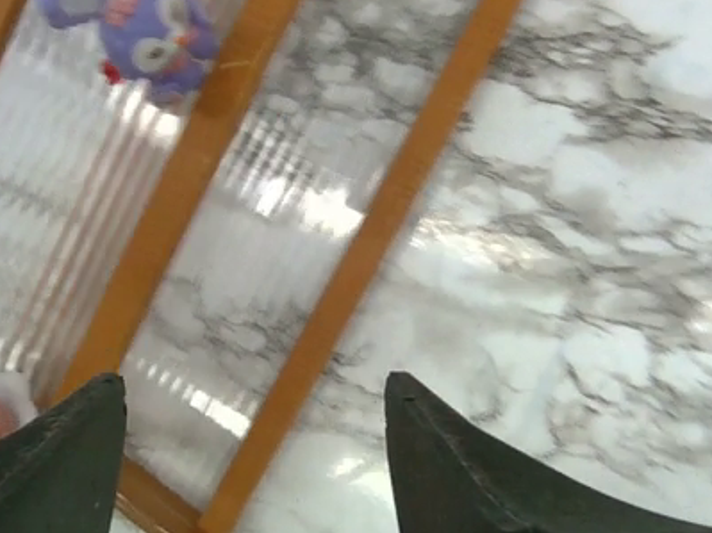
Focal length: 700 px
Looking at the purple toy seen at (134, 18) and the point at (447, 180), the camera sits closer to the purple toy seen at (134, 18).
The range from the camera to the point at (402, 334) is 15.9 inches.
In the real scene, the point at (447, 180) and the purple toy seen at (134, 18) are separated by 8.5 inches, point to point.
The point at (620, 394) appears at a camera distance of 14.6 inches.
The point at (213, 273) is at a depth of 17.3 inches.
